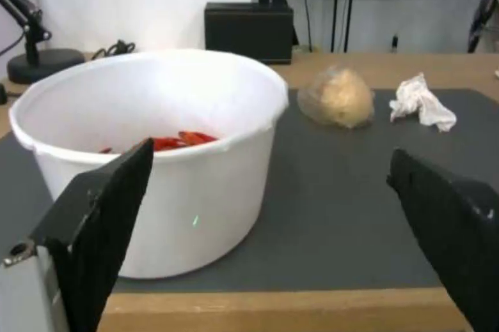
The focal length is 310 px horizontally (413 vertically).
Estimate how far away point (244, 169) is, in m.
0.232
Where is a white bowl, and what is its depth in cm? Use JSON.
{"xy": [118, 101], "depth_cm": 35.5}
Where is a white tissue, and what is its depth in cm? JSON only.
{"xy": [414, 98], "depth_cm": 47.0}
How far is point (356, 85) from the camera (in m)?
0.448
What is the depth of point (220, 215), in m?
0.235
